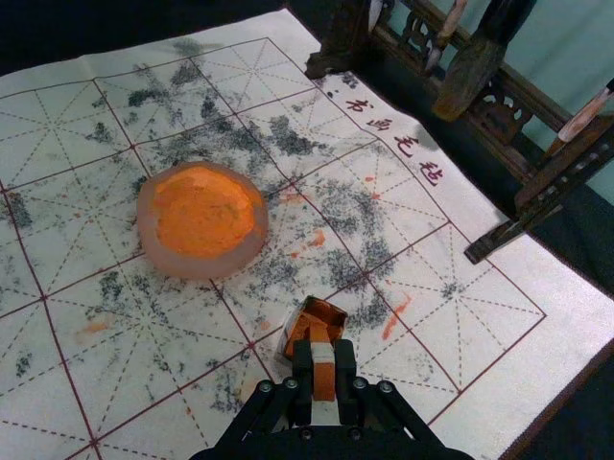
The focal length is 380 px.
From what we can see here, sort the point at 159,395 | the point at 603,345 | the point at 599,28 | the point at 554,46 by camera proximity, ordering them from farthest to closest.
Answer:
the point at 554,46 > the point at 599,28 > the point at 603,345 > the point at 159,395

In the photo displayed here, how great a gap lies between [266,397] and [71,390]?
14.9cm

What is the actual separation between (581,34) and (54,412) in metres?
0.488

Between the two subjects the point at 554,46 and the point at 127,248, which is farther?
the point at 554,46

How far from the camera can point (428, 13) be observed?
0.307m

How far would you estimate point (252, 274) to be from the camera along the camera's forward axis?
271mm

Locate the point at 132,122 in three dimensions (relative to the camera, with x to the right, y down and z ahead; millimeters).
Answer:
(-153, -97, 335)

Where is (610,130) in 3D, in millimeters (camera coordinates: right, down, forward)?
(186, -60, 227)

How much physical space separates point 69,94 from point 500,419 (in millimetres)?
432

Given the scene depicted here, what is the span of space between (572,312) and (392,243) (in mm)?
144

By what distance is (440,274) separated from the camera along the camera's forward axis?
0.292 metres

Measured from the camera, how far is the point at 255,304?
259 mm

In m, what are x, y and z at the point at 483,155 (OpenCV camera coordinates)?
(0.175, -0.073, 0.370)

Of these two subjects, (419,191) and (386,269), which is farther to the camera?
(419,191)

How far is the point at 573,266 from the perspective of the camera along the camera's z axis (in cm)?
30.7

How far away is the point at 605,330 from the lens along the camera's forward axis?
0.277 meters

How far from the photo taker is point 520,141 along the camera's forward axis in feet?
1.274

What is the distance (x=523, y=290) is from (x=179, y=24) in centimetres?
44.2

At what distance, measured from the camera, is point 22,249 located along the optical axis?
259 millimetres

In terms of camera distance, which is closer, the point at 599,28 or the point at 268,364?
the point at 268,364

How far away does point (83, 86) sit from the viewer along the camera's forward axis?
0.351m

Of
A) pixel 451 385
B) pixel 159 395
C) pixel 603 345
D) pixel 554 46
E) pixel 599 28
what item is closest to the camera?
pixel 159 395

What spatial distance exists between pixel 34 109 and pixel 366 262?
0.315 m
